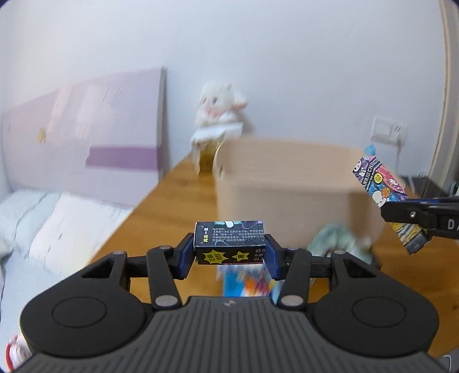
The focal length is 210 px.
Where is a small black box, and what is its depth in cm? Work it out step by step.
Pixel: (220, 242)
Edge pixels: (194, 243), (264, 242)
Size in pixels = sqrt((264 - 194)**2 + (243 - 242)**2) = 70 px
Real size ~ 4.6 cm
Distance = focal length * real size / size in pixels = 210 * 4.6 / 70 = 13.8 cm
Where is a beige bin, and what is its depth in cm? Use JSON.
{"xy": [298, 187], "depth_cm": 23.2}
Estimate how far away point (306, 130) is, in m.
0.711
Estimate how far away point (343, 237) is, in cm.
24.5
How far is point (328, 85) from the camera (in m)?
0.623
